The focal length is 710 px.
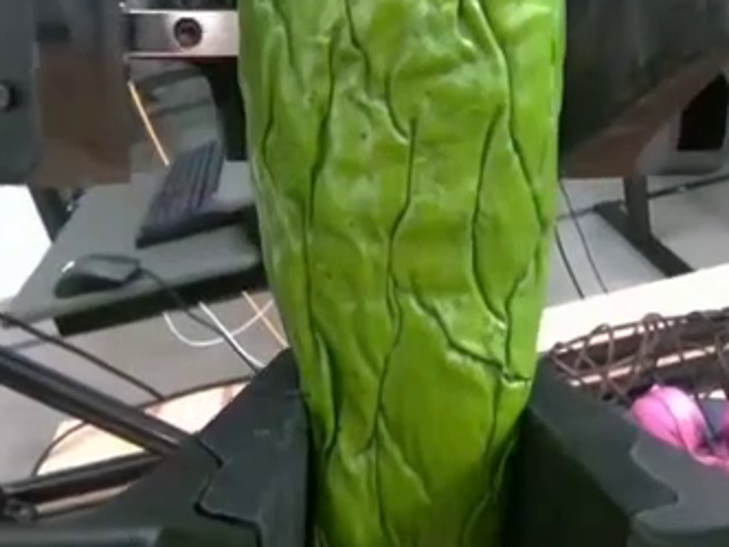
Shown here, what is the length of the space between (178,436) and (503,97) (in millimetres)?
564

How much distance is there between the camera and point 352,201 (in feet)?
0.248

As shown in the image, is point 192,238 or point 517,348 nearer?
point 517,348

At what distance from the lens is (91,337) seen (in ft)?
3.308

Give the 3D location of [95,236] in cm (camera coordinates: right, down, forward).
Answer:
(-43.4, -6.0, 112.6)

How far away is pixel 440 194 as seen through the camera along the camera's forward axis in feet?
0.245

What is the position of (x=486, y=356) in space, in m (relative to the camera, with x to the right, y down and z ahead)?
(0.013, 0.009, 0.080)

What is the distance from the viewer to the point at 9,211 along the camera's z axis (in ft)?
11.145

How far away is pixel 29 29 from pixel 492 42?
0.090 meters

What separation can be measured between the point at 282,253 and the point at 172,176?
4.057 ft

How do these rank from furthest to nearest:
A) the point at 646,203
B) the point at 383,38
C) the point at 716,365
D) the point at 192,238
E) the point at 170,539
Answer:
the point at 646,203 → the point at 192,238 → the point at 716,365 → the point at 383,38 → the point at 170,539

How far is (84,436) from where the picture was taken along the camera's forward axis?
72.8cm

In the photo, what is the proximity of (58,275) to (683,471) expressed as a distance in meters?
1.049

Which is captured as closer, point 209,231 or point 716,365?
point 716,365

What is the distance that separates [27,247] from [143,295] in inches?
116.78

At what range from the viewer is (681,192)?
2.990 m

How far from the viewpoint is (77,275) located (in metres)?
0.928

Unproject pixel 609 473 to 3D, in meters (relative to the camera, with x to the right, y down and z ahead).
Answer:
(0.023, 0.019, 0.068)

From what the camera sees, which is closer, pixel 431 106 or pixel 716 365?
pixel 431 106

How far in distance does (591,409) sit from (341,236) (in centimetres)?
3.5

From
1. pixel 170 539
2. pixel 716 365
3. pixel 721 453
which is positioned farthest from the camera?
pixel 716 365

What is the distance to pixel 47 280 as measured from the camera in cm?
99.8

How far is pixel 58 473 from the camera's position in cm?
66.3
